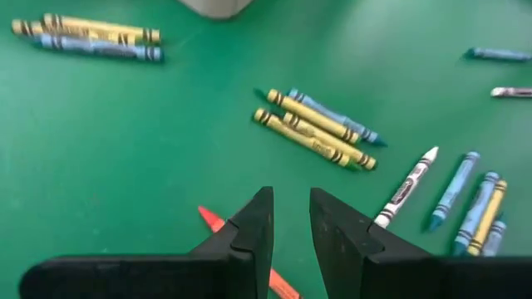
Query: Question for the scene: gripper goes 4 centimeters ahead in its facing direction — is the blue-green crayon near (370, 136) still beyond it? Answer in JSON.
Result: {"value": true}
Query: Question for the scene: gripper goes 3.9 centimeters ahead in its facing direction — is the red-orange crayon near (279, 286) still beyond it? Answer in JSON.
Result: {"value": false}
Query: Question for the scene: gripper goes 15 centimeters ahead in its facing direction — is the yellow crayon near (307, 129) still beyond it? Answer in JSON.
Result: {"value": false}
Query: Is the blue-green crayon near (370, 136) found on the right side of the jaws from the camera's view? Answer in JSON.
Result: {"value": true}
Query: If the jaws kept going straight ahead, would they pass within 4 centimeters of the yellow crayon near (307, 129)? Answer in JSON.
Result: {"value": true}
